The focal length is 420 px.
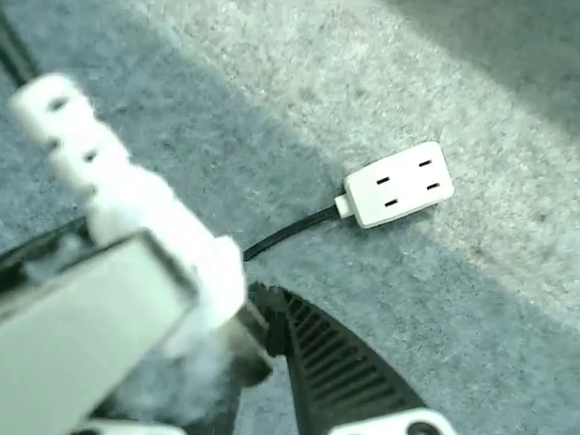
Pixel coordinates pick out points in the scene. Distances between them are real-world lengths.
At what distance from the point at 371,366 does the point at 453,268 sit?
15.8 cm

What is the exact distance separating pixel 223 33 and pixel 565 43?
0.18 m

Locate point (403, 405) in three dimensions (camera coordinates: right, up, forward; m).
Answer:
(0.021, -0.036, 0.080)

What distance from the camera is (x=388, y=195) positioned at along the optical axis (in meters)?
0.21

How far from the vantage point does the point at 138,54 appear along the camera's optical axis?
0.23 meters

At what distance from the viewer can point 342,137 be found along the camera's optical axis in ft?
0.75

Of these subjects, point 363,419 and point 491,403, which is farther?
point 491,403

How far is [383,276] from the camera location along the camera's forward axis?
0.23m

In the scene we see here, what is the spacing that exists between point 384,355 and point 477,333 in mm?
53

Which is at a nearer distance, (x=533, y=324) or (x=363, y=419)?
(x=363, y=419)

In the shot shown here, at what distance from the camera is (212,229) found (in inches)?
9.12

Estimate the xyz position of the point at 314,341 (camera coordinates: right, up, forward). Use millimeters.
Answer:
(6, -29, 100)

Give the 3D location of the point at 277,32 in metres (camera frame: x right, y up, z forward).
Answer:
(-0.007, 0.098, 0.225)

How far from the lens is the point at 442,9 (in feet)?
0.74

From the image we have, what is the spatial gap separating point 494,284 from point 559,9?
6.01 inches

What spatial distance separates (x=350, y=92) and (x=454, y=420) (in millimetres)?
190

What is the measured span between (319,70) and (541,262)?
16.0cm

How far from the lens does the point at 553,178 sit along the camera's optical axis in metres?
0.23

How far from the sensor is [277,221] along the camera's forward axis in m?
0.23

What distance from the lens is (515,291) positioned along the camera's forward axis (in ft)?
0.76
